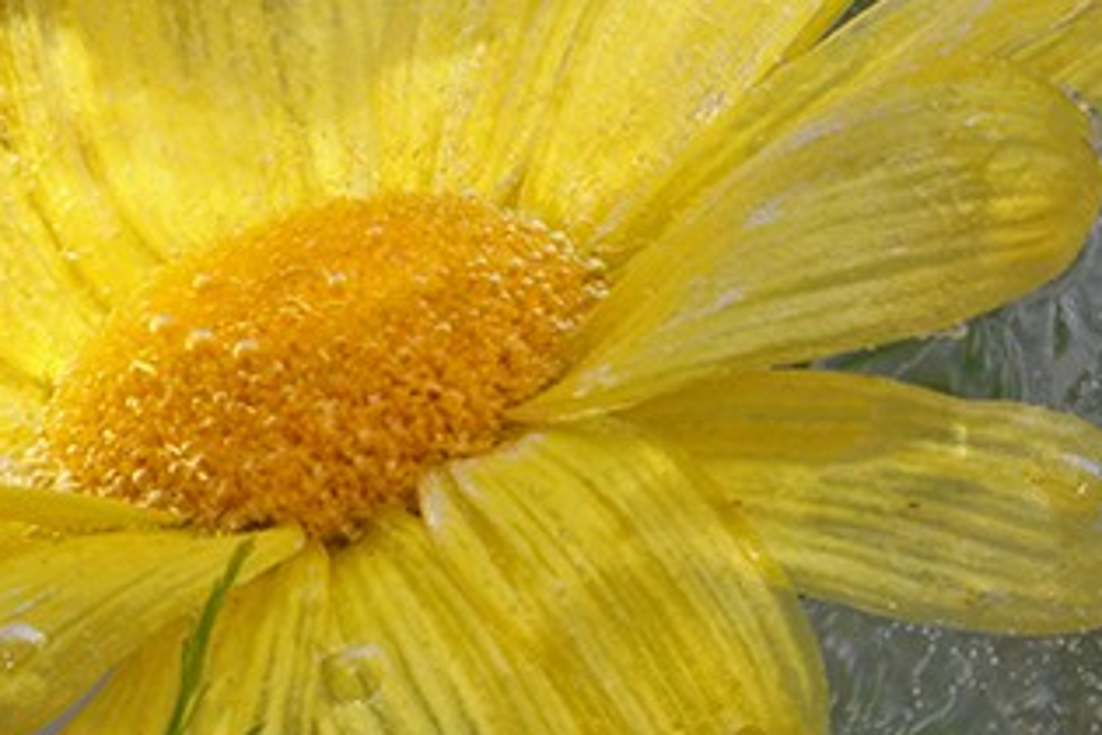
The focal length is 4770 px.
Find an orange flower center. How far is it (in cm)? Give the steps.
Pixel: (323, 362)
Endpoints: (50, 460), (589, 264)
Apparent size = √((589 - 50)² + (460 - 264)²) = 574 px
Real size ≈ 1.7 cm
Distance = focal length × real size / apparent size = 4770 × 1.7 / 574 = 14.1 cm
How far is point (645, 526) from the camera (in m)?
0.133
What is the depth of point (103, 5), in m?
0.161
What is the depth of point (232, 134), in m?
0.160
